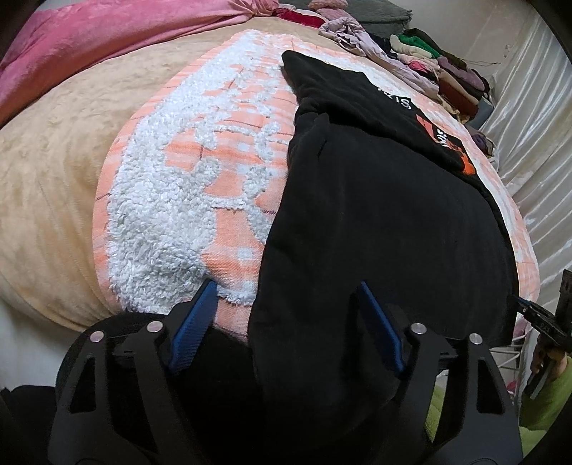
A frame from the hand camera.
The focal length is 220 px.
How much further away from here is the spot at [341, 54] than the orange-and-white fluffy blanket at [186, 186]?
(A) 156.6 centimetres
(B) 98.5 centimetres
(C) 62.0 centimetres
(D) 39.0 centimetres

D

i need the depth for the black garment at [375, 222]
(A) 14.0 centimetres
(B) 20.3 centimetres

A

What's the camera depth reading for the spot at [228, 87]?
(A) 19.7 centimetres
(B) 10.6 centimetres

A

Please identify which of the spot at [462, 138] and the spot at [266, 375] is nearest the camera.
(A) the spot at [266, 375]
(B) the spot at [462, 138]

A

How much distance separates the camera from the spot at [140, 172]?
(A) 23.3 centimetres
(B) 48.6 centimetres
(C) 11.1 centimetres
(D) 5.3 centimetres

C

